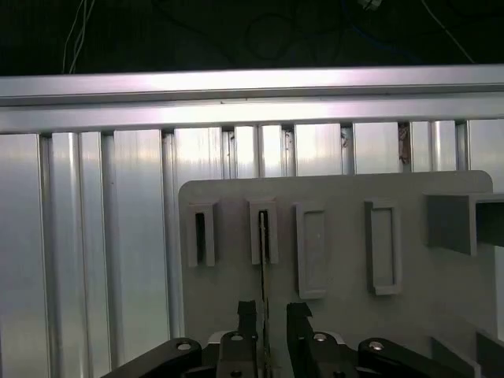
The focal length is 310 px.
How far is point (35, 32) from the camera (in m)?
0.999
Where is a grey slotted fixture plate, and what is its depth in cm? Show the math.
Position in the image: (442, 297)
Edges: (182, 281), (494, 268)
Size in pixels = √((494 − 182)² + (281 − 268)²) = 312 px
Actual size ≈ 20.7 cm
Depth = focal length × actual size ÷ size in pixels = 310 × 20.7 ÷ 312 = 20.6 cm
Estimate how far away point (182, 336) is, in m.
0.204
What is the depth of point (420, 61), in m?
1.050
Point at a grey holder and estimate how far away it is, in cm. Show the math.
Position in the image: (462, 220)
Edges: (464, 193), (466, 252)
Size in pixels = √((466 − 464)² + (252 − 193)²) = 59 px
Actual size ≈ 3.2 cm
Depth = focal length × actual size ÷ size in pixels = 310 × 3.2 ÷ 59 = 16.8 cm
